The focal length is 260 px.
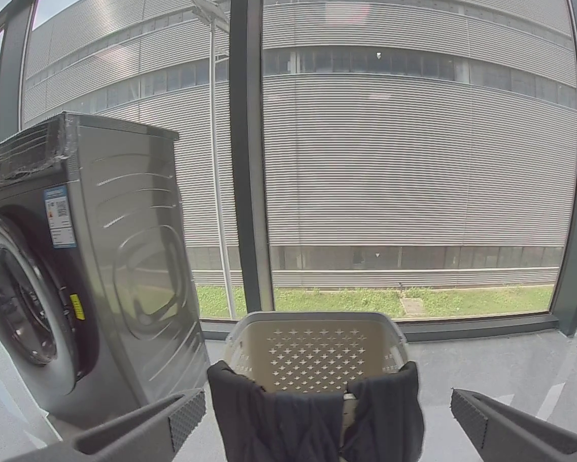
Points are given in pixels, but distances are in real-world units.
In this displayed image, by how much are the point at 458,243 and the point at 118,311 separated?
3.790 feet

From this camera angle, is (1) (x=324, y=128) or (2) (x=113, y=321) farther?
(1) (x=324, y=128)

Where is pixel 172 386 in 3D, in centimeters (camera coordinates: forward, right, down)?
(63.3, -33.2, 41.8)

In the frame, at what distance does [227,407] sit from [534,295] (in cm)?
142.3

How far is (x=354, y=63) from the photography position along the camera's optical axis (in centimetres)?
85.1

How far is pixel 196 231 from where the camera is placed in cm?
109.1

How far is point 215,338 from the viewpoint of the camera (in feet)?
3.63

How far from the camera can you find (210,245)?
1.10m

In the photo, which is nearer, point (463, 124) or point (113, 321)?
point (113, 321)

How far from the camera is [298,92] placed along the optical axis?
2.979 ft

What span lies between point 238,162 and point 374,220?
54.1 cm

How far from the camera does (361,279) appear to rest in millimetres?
1043

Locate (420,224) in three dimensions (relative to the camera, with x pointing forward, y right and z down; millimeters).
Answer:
(958, 517, -31)

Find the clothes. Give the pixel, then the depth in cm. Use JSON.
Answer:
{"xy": [311, 434], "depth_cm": 38.2}

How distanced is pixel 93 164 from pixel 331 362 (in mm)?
718

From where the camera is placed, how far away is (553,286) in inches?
35.68

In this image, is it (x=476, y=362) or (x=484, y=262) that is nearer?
(x=476, y=362)

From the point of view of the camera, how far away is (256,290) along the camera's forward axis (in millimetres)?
938

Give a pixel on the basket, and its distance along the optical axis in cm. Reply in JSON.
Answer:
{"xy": [311, 351], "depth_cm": 65.6}
